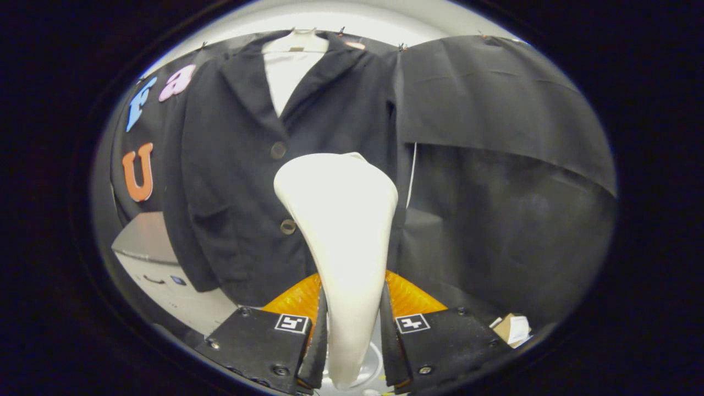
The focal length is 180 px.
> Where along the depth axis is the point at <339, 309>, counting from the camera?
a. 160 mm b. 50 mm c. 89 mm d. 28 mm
c. 89 mm
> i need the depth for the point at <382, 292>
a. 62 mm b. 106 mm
b. 106 mm
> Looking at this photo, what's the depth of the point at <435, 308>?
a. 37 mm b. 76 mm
b. 76 mm
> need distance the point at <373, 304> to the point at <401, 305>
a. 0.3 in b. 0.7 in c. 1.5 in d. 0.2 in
b. 0.7 in
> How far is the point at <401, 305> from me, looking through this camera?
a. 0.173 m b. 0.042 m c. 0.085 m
c. 0.085 m
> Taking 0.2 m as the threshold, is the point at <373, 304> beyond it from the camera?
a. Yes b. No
b. No
